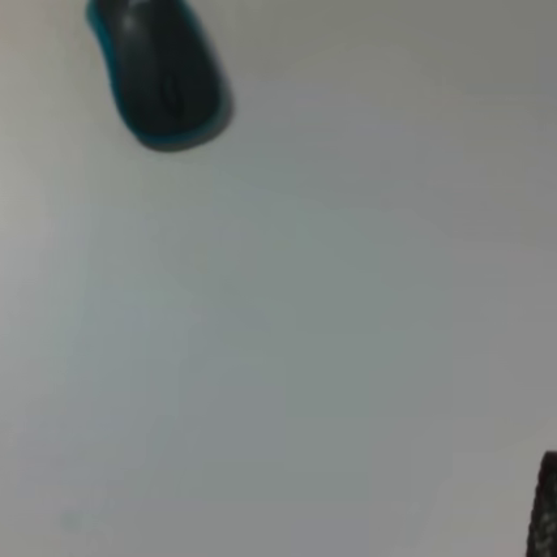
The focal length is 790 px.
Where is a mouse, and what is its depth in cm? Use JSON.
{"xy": [161, 71], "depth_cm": 41.6}
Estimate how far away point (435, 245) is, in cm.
45.0
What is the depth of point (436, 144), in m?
0.464
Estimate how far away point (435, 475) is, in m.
0.423
